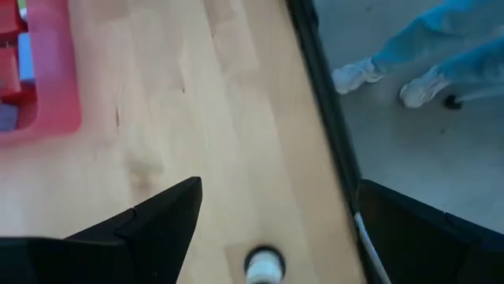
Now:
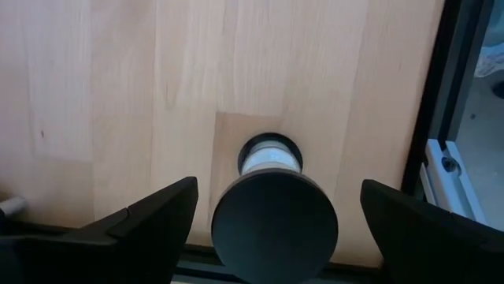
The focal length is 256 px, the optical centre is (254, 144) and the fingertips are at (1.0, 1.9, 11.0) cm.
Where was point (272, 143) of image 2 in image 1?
[259, 256]
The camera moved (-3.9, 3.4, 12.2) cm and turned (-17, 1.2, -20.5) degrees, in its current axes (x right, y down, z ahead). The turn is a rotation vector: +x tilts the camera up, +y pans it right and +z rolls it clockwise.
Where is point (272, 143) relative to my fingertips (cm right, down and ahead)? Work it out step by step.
Same point in image 1: (259, 256)
Lens distortion: small
Without the rotation = (259, 256) rotated by (17, -1.2, 20.5) degrees = (230, 170)
Disparity in x = 230 - 272 = -42 px
Pixels from centre = 230 - 254 = -24 px
Depth = (focal length × move right - pixels from centre × move ahead) / disparity = (256 × (-3.9) - (-24) × 12.2) / (-42) = (-998.4 - (-292.8)) / (-42) = -705.6 / (-42) = 16.8 cm
Right of the camera = (x - centre x) × depth / focal length = (272 - 254) × 16.8 / 256 = 1.2 cm
Down from the camera = (y - centre y) × depth / focal length = (143 - 144) × 16.8 / 256 = -0.1 cm
Offset = (right, down, depth) - fingertips = (1.2, -0.1, 16.8) - (1.0, 1.9, 11.0) = (0.2, -2.0, 5.8) cm
Between the fingers? no
